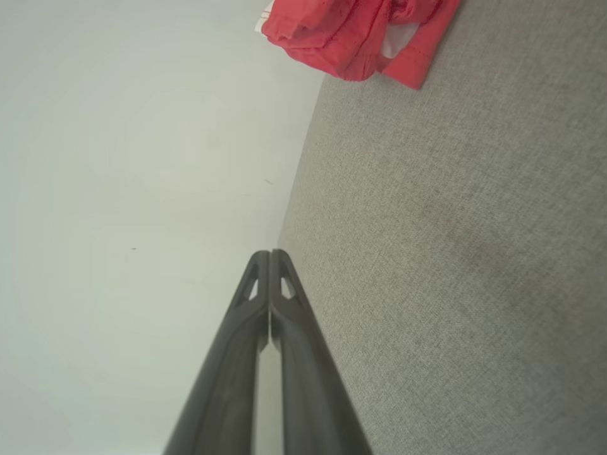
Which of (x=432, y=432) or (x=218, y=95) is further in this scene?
(x=218, y=95)

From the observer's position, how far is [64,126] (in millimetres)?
483

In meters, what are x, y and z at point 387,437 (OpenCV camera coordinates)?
(0.052, 0.130, 0.185)

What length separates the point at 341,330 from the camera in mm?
249

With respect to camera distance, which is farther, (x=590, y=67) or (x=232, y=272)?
(x=232, y=272)

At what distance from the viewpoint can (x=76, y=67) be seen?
458 millimetres

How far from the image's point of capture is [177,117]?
0.519 meters

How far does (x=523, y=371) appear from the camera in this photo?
0.407 ft

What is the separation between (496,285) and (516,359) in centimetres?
3.2

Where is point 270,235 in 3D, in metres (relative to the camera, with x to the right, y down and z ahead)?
(-0.067, 0.015, 0.638)

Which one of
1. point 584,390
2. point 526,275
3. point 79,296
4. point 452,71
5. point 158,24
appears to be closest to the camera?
point 584,390

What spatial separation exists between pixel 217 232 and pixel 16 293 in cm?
42.7

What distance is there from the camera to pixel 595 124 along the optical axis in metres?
0.118

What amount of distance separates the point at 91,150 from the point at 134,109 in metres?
0.103

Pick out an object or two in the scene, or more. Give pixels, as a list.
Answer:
- garment (358, 34)

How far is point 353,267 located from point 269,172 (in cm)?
37.5

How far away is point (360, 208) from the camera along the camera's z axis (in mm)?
259

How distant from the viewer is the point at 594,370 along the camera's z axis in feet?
0.339
